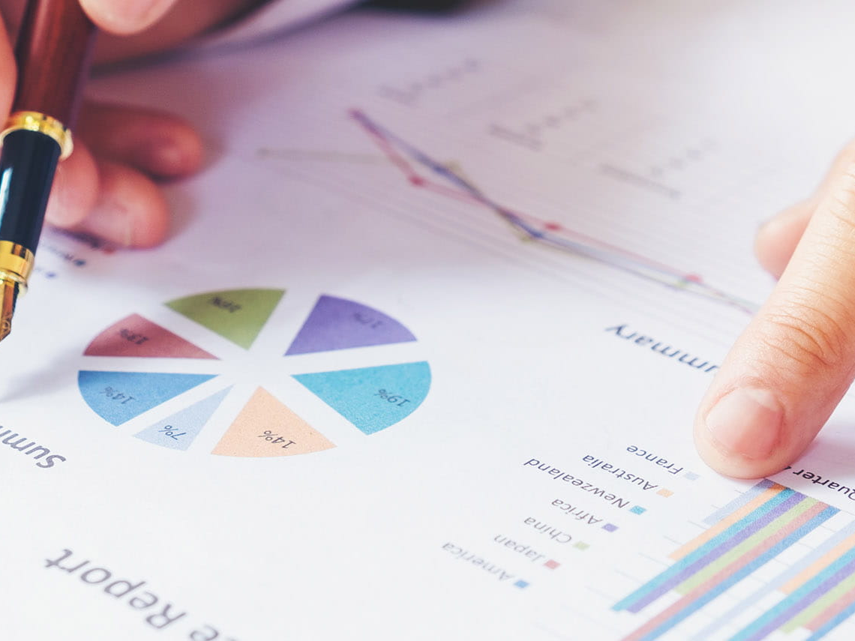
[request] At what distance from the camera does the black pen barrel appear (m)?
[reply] 0.299 m
